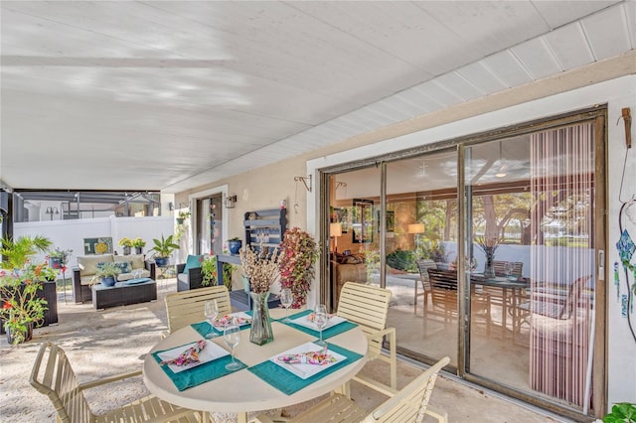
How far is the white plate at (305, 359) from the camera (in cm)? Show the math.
Edges: (270, 360), (346, 357)
Physical size ≈ 38.7 cm
Size in pixels = sqrt((346 - 270)^2 + (360 - 357)^2) = 76 px
Focal length ≈ 320 px
Distance from the camera = focal length * physical size / size in pixels = 320 * 38.7 / 76 = 162.9 cm
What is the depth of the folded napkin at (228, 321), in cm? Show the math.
Edges: (210, 323), (251, 318)
Physical size ≈ 29.6 cm
Size in pixels = sqrt((251 - 210)^2 + (323 - 318)^2) = 41 px
Distance from the camera = focal length * physical size / size in pixels = 320 * 29.6 / 41 = 231.0 cm
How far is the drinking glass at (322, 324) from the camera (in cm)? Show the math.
Edges: (321, 304), (324, 349)
Physical size ≈ 29.2 cm
Size in pixels = sqrt((324 - 321)^2 + (349 - 304)^2) = 45 px
Distance from the camera = focal length * physical size / size in pixels = 320 * 29.2 / 45 = 207.6 cm
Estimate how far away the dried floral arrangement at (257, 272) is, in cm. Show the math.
Edges: (260, 247), (260, 293)
Physical size ≈ 29.9 cm
Size in pixels = 293 - 247 = 46 px
Distance from the camera = focal length * physical size / size in pixels = 320 * 29.9 / 46 = 208.0 cm
